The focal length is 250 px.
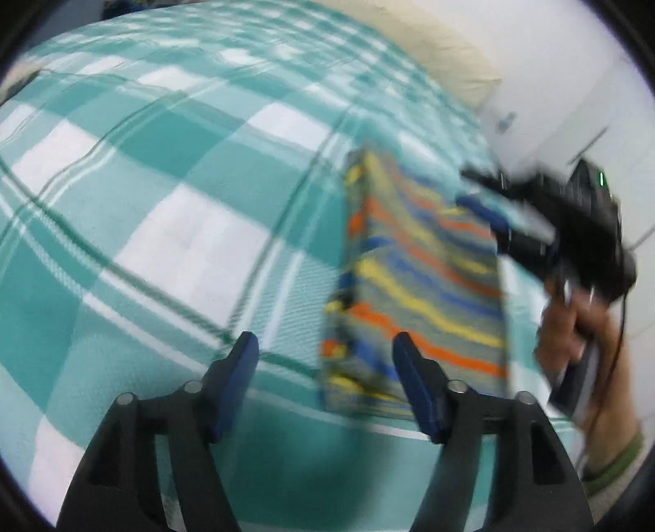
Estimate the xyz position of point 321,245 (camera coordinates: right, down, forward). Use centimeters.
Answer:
(-0.1, -1.7, 17.7)

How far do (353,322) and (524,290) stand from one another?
0.359 meters

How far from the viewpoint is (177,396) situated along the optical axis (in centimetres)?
6.5

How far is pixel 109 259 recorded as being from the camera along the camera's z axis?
10.1cm

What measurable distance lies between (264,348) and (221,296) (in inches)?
1.40

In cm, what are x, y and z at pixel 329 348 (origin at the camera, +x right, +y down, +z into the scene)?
(0.3, 4.4, 13.8)

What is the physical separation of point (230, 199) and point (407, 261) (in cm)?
13.8

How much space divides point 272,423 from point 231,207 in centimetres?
13.2

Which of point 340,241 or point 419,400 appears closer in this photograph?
point 419,400

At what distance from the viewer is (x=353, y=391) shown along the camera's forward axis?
0.129 m

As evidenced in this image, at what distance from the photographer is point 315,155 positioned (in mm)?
223

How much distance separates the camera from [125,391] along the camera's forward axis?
0.079 m

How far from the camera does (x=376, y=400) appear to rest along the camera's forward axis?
0.132m

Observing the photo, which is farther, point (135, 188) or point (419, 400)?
point (135, 188)

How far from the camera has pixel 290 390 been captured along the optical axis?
0.390ft

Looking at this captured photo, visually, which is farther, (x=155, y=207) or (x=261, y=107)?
(x=261, y=107)

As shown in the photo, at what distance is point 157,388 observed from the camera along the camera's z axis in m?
0.089

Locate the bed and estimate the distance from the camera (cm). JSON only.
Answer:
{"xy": [164, 197], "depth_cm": 13.5}
